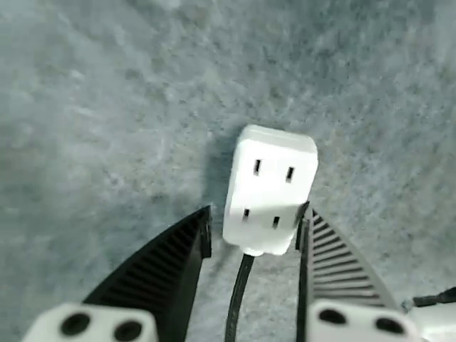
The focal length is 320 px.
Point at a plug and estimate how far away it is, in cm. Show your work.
Pixel: (274, 162)
Edges: (229, 185), (306, 201)
Span in pixels = sqrt((306 - 229)**2 + (201 - 185)**2) = 79 px
True span ~ 3.0 cm
Distance from the camera = focal length * true span / span in pixels = 320 * 3.0 / 79 = 12.2 cm
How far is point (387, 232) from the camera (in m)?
0.16
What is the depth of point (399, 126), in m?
0.13
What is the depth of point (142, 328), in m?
0.07
